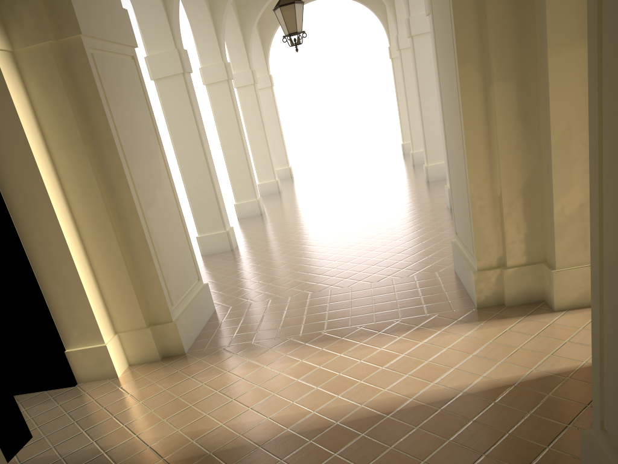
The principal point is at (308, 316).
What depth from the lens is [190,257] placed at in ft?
24.1

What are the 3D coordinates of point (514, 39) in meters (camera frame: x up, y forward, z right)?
(2.57, 4.90, 1.91)

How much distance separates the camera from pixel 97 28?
5.60m

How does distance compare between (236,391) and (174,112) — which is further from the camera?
(174,112)

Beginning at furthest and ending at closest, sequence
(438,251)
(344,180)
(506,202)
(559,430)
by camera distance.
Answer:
(344,180) → (438,251) → (506,202) → (559,430)

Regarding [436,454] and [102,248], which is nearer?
[436,454]

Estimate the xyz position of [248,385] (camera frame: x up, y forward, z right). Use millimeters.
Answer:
(-699, 5377, -611)

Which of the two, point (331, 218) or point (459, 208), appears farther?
point (331, 218)

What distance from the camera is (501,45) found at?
493cm

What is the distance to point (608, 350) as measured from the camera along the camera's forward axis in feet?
8.52

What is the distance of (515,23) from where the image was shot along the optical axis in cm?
485

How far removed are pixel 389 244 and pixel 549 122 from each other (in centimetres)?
445

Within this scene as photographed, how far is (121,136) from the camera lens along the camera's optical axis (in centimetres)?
583

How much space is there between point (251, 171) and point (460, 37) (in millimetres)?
10154

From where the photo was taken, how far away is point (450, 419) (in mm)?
4131

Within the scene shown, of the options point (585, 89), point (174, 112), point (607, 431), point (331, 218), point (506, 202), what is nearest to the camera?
point (607, 431)

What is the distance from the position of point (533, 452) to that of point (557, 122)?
309cm

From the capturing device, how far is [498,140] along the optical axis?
17.2 feet

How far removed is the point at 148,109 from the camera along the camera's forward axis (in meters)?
6.69

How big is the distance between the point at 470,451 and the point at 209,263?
791cm

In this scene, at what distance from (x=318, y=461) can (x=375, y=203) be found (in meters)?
9.95

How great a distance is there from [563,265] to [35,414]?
580cm

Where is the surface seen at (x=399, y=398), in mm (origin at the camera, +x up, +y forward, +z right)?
(-708, 4564, 779)
